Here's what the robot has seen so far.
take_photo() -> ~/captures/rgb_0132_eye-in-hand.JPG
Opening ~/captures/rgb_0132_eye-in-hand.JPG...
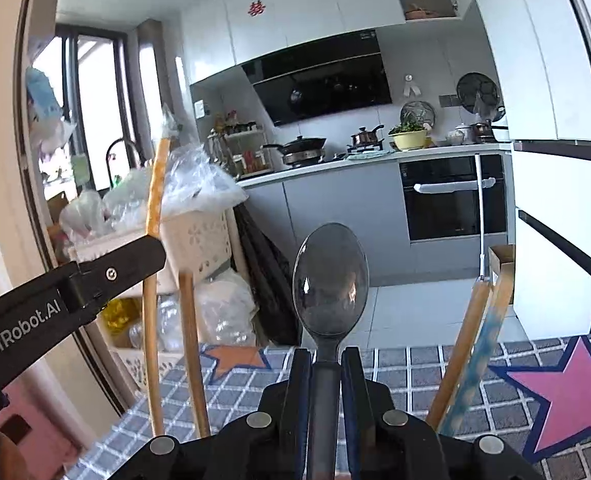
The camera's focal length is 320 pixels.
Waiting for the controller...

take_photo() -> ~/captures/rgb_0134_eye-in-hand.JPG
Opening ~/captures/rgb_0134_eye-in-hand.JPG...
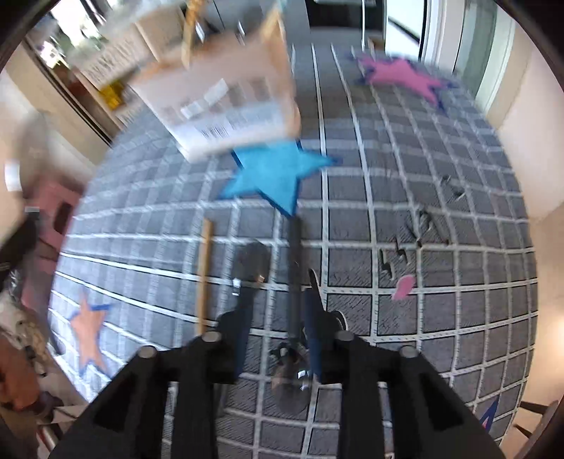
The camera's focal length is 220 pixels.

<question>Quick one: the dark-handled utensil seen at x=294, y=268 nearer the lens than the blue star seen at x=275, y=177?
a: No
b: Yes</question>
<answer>b</answer>
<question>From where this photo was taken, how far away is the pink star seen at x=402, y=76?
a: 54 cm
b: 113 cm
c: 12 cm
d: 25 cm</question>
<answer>d</answer>
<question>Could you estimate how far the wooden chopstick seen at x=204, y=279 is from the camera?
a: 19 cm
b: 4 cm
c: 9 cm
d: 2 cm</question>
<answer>a</answer>
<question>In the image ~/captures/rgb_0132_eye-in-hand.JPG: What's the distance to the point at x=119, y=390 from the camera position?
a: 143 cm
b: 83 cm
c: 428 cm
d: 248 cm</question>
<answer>b</answer>
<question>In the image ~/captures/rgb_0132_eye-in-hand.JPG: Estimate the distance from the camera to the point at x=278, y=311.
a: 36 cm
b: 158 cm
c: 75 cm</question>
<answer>c</answer>
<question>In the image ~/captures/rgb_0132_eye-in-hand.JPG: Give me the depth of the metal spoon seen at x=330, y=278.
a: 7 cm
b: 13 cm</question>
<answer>b</answer>
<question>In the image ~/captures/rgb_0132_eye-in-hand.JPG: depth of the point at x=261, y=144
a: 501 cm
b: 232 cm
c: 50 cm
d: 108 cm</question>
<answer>b</answer>
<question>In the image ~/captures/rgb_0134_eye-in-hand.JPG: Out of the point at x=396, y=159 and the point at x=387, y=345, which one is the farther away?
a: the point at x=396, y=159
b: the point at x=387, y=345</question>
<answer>a</answer>
